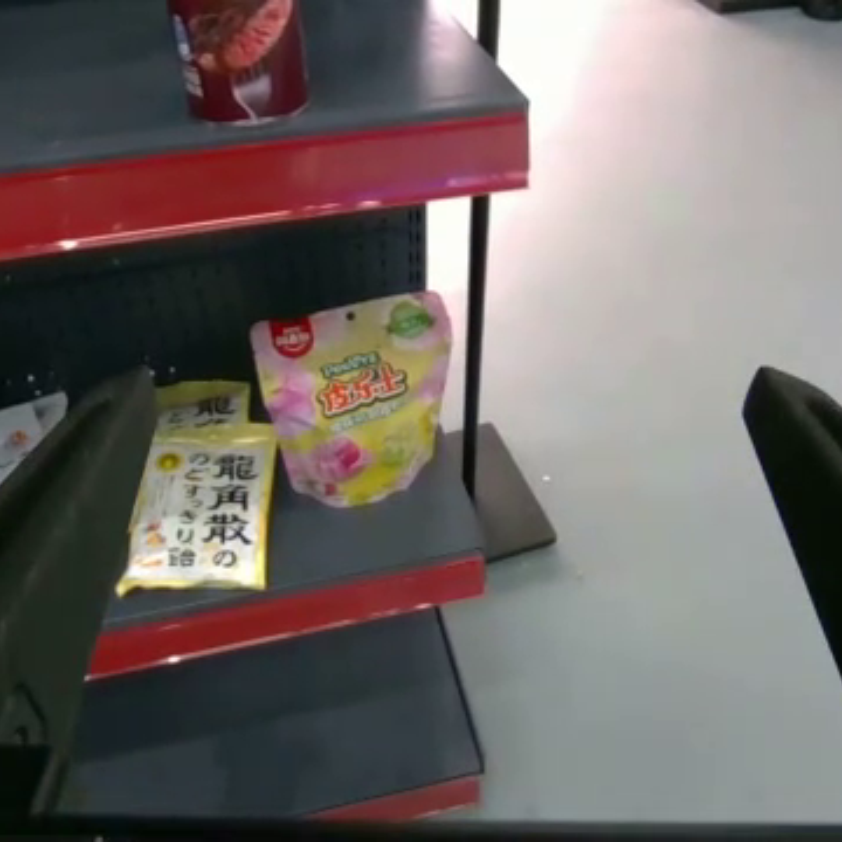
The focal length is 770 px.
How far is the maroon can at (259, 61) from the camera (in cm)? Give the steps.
Actual span ≈ 6.0 cm
Endpoints: (183, 61), (305, 61)
Span in the image = 305 − 183 = 122 px
Depth = focal length × actual span ÷ span in the image = 770 × 6.0 ÷ 122 = 37.9 cm
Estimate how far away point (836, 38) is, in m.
2.739
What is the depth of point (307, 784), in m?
0.962
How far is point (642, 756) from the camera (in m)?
1.094
